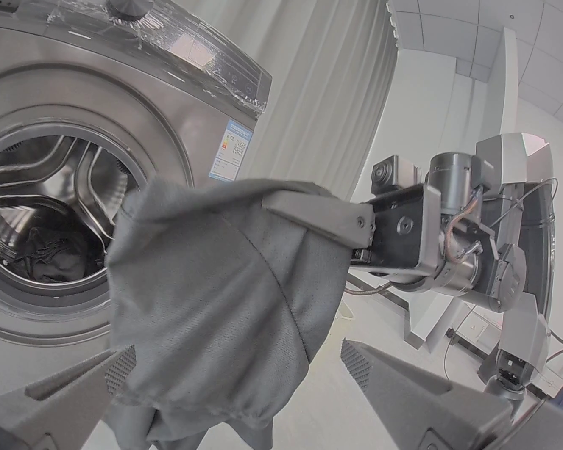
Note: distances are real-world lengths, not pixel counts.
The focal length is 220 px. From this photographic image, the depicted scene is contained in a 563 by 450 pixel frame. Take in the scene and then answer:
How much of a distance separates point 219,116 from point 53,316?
1.489 ft

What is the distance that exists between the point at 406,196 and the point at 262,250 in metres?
0.093

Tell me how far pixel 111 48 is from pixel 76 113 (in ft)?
0.308

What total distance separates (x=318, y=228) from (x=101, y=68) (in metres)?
0.306

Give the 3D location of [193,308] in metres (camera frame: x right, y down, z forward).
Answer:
(-0.049, 0.048, 0.113)

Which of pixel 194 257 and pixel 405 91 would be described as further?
pixel 405 91

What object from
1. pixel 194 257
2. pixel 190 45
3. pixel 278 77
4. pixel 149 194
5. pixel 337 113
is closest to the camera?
pixel 149 194

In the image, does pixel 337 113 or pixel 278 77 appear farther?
pixel 337 113

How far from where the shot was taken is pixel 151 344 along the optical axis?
0.104 meters

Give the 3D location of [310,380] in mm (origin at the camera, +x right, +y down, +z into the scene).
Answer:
(143, 622, 778)

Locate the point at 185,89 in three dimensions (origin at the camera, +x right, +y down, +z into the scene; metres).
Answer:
(-0.132, -0.203, 0.273)

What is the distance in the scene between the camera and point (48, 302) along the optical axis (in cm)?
22.2

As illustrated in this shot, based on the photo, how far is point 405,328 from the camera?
174.5 centimetres

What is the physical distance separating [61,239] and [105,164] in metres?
0.231

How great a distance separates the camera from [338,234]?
13.5 cm

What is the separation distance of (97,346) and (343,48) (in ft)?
6.170

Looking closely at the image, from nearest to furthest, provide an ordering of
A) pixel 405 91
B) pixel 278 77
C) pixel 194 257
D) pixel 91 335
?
1. pixel 194 257
2. pixel 91 335
3. pixel 278 77
4. pixel 405 91

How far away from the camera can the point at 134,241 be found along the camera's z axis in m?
0.096

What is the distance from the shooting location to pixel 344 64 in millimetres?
1333

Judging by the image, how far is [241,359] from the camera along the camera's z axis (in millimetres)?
123

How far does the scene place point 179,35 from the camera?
22.9 centimetres

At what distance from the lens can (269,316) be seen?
0.130 metres

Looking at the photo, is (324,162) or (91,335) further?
(324,162)
